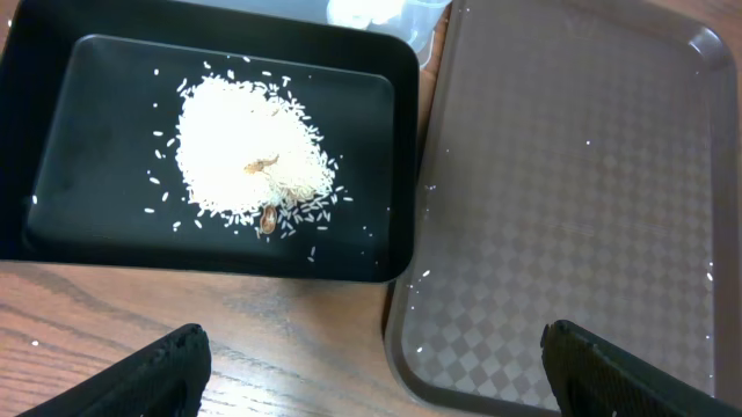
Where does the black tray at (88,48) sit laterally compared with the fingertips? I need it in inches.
left by 8.5

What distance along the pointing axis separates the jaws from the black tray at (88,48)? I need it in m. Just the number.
0.236

